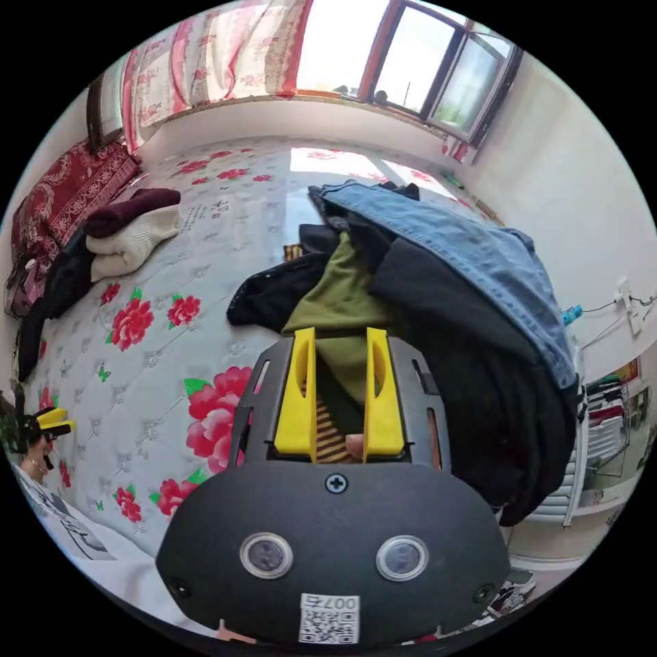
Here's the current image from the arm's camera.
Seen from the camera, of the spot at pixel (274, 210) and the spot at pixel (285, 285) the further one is the spot at pixel (274, 210).
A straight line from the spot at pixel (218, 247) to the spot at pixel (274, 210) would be 23 cm long.
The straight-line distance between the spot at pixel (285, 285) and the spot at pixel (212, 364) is 21 cm.
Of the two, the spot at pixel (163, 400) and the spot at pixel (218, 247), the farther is the spot at pixel (218, 247).
